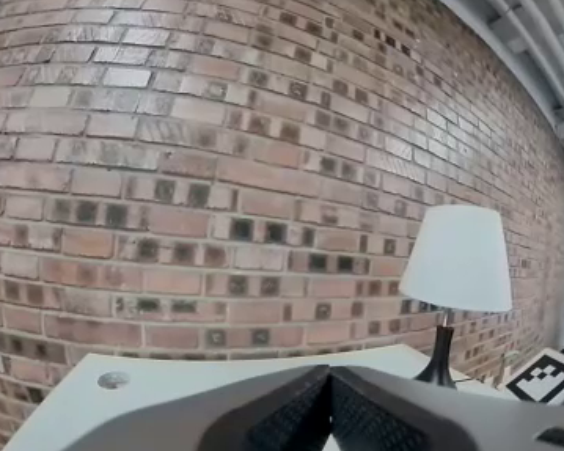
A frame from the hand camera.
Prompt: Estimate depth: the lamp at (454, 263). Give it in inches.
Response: around 12.2 in

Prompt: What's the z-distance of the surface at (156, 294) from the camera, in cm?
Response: around 44.0 cm

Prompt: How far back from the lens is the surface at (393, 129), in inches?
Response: around 24.7 in

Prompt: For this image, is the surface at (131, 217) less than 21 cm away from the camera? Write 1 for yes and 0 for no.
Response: 0

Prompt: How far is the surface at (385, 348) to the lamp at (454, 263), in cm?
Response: around 37.4 cm

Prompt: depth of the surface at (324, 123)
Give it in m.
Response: around 0.563 m

